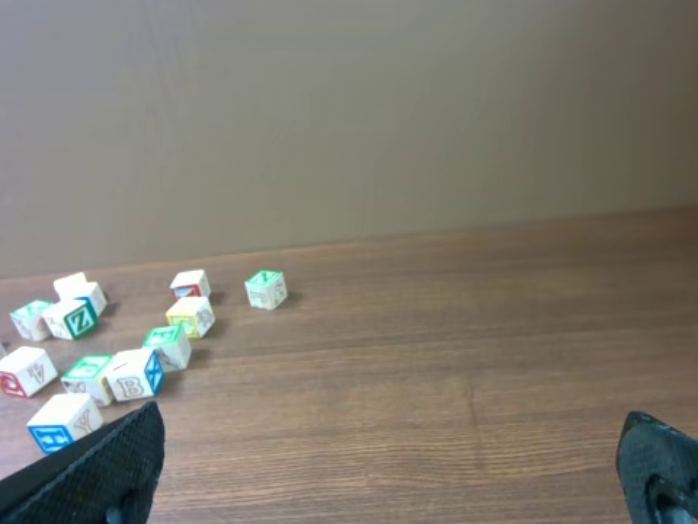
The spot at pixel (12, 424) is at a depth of 40.0 cm.
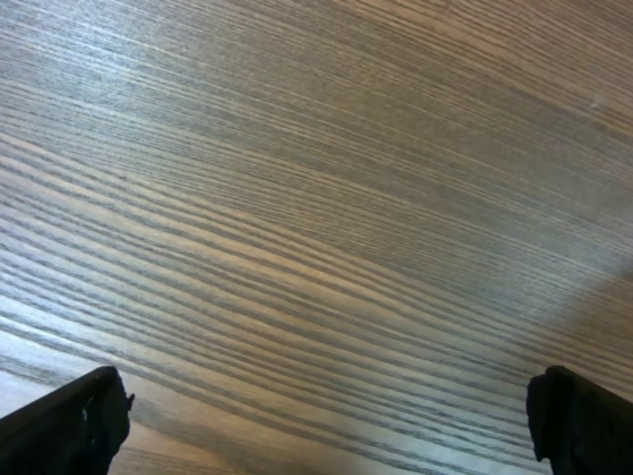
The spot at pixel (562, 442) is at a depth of 8.6 cm.
